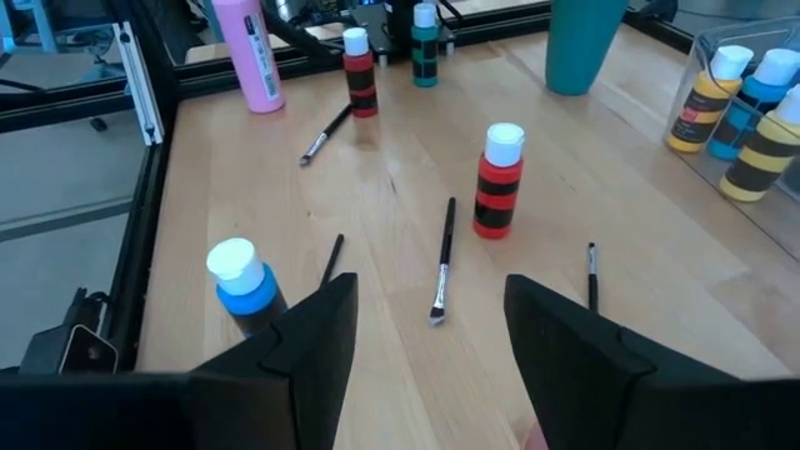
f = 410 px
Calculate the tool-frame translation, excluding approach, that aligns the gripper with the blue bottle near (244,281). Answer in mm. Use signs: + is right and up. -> [-98, -57]
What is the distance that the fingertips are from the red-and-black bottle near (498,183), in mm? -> 221
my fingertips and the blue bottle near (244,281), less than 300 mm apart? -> Yes.
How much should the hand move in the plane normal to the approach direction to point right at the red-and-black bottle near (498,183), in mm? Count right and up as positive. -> [66, -27]
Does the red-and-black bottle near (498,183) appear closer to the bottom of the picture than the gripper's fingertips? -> No.
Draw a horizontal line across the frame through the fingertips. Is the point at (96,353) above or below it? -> Below.
